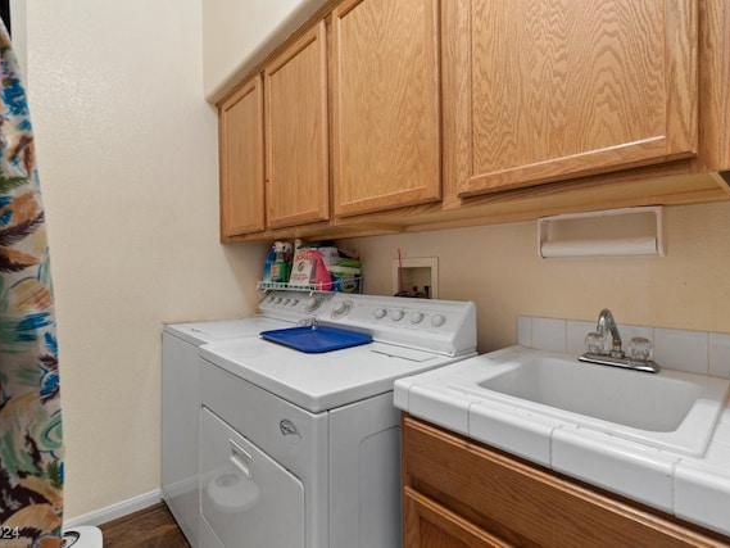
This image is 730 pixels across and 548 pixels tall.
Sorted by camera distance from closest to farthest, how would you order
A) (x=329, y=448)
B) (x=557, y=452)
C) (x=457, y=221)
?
(x=557, y=452) → (x=329, y=448) → (x=457, y=221)

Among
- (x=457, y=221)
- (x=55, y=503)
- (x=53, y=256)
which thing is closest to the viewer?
(x=55, y=503)

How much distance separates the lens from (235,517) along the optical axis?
1.17m

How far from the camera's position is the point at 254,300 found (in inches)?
90.9

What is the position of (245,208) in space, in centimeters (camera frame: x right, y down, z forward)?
(-62, -34, 194)

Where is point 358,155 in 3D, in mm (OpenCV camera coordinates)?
(-22, -408, 1290)

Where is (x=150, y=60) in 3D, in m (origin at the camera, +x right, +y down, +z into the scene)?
(-1.13, -1.12, 1.94)

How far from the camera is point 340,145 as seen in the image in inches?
53.5

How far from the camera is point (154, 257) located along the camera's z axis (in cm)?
195

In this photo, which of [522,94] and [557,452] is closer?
[557,452]

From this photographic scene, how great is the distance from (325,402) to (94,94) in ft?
6.32

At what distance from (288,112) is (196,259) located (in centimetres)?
99

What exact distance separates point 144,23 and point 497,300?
221 cm

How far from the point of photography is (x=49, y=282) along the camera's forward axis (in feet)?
1.75

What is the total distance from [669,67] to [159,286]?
2129 mm

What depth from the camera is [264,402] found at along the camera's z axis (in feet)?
3.32

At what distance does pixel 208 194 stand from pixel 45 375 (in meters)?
1.78

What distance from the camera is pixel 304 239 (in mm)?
2092

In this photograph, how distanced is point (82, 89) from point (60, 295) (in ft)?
3.24

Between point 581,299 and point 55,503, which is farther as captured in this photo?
point 581,299

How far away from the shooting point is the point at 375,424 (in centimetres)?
96

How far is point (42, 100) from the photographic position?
65.4 inches

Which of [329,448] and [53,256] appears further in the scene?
[53,256]
